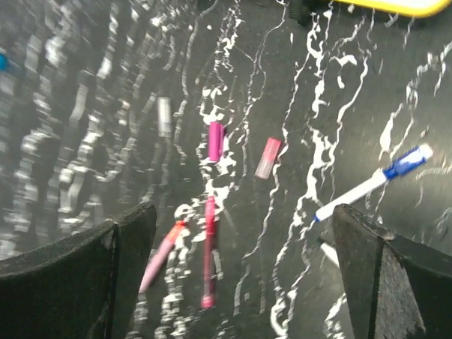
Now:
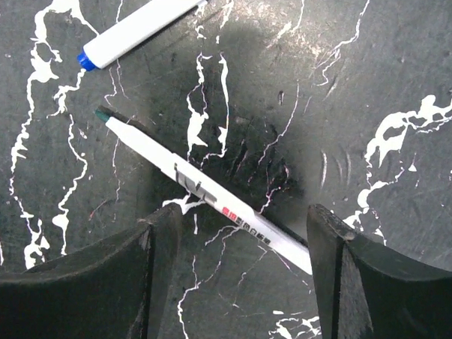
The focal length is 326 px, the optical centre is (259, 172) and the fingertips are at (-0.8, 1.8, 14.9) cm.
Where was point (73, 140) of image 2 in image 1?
[304, 253]
